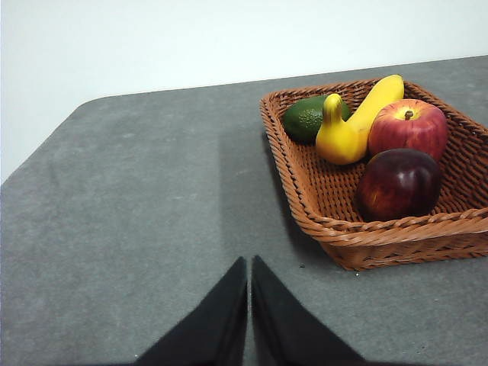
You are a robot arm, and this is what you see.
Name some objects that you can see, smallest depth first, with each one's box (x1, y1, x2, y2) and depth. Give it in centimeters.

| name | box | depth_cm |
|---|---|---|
| red apple | [355, 149, 441, 221] | 26.0 |
| red apple | [368, 99, 448, 162] | 31.0 |
| brown wicker basket | [260, 79, 488, 270] | 34.1 |
| green avocado | [282, 95, 351, 143] | 40.7 |

